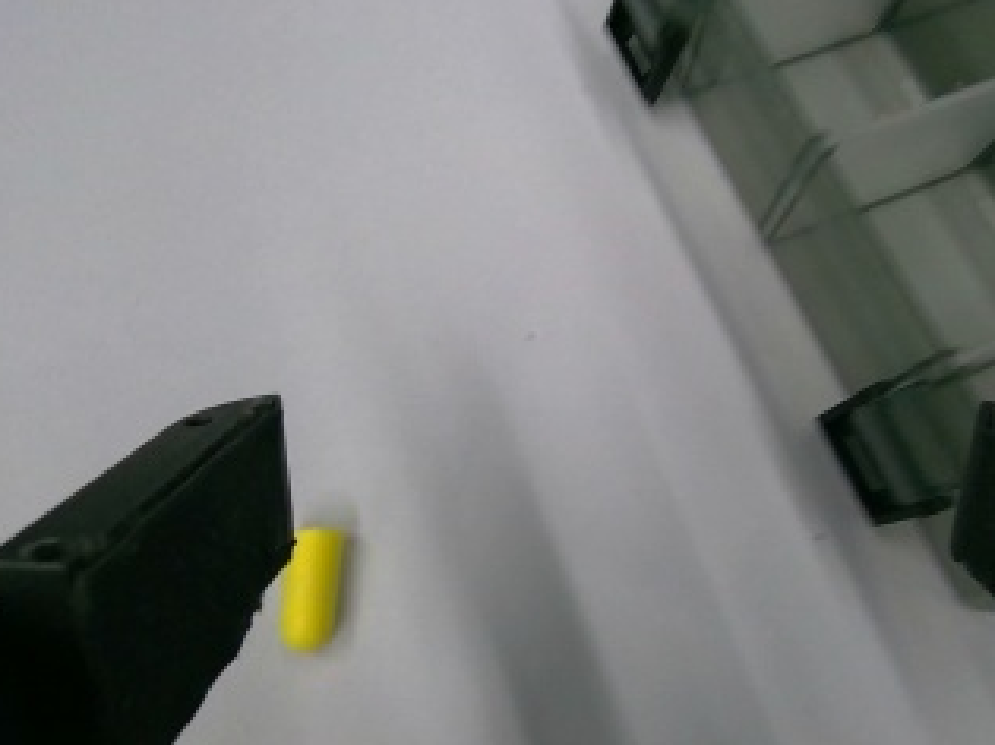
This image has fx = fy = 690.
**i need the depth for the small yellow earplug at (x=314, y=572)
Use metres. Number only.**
0.140

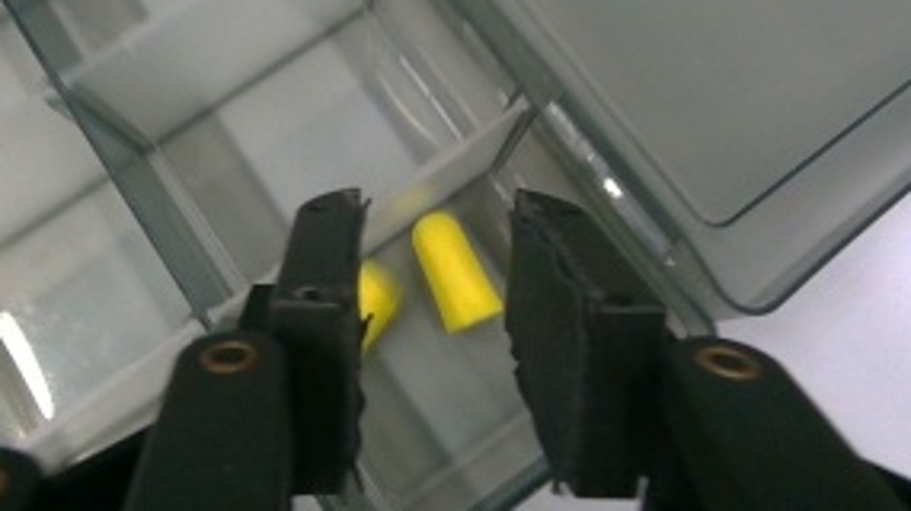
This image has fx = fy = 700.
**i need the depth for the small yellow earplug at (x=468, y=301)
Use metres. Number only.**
0.137

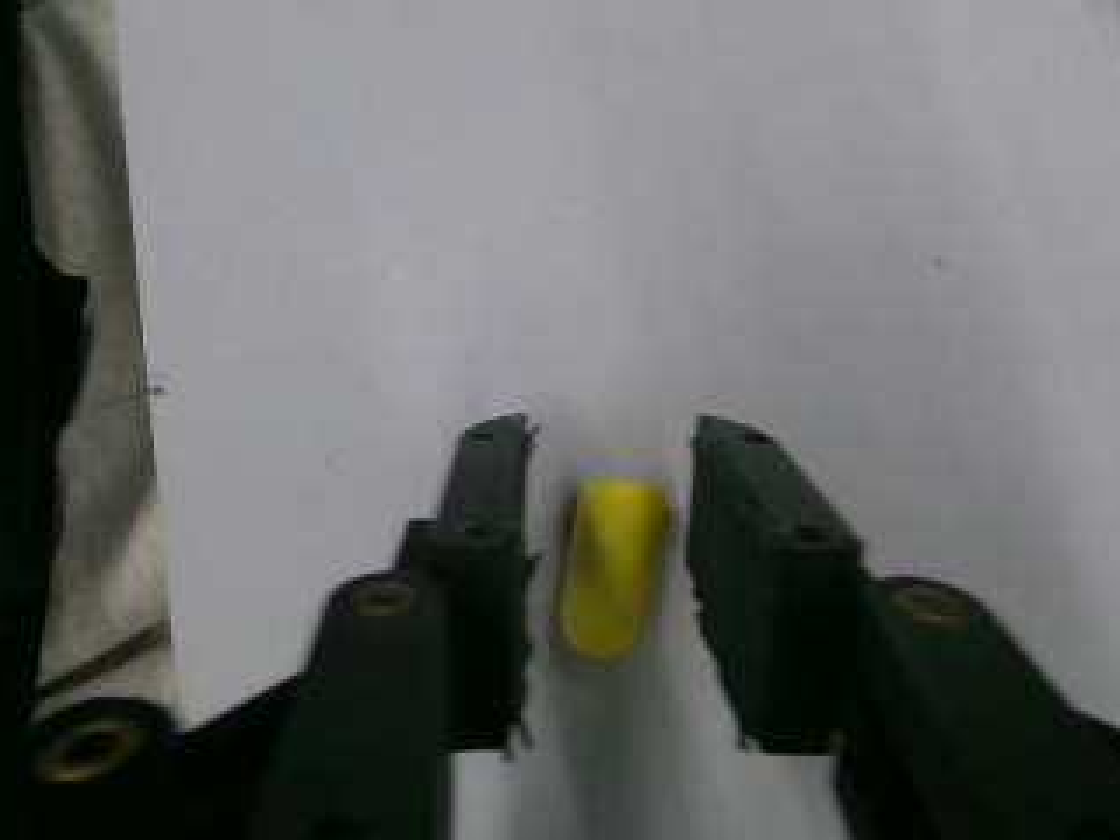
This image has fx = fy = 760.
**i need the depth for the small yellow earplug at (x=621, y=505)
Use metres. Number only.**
0.105

